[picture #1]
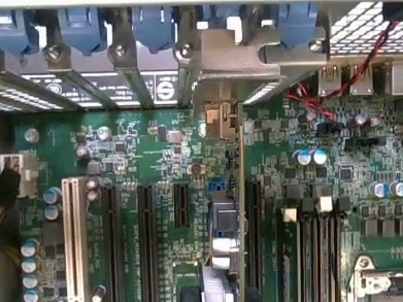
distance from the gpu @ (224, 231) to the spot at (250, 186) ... 8.9 centimetres
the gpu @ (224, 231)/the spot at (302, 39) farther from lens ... The gpu @ (224, 231)
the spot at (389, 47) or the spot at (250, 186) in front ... The spot at (389, 47)
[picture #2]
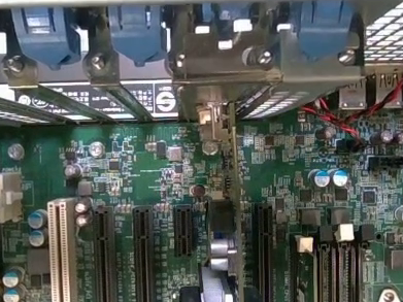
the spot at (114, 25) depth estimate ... 8.7 centimetres
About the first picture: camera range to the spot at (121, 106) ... 22.7 centimetres
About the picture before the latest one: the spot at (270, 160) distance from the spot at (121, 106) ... 9.1 centimetres
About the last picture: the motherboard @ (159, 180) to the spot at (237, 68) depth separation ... 10.7 centimetres
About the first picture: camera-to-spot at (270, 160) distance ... 24.0 centimetres
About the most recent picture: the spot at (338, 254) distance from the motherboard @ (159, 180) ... 10.0 centimetres
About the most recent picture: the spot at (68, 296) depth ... 19.3 centimetres
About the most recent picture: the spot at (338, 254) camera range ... 20.7 centimetres
